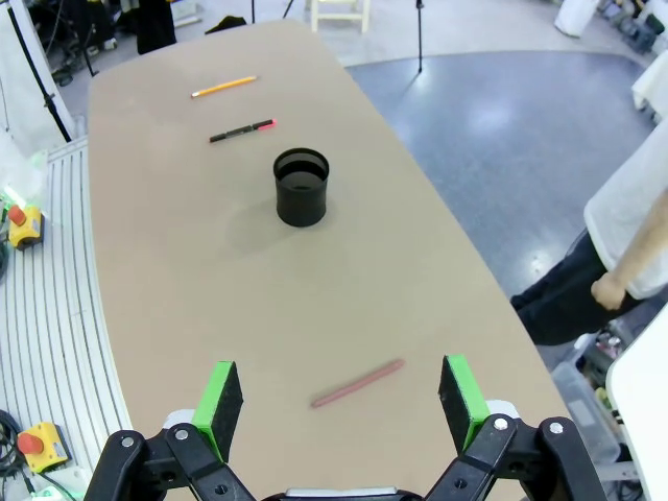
Can you estimate how long the pen holder at (300,167) is? -> Approximately 12.3 cm.
For the pen holder at (300,167), is its width over 5 cm? -> yes
How distant is the yellow pencil at (248,78) from the thin reddish-brown pen at (395,364)? -> About 66.7 cm apart.
Which sits closer to the camera, the yellow pencil at (248,78) or the pen holder at (300,167), in this frame? -> It's the pen holder.
Estimate how far from the lens the thin reddish-brown pen at (395,364) is. -> Around 51.4 cm.
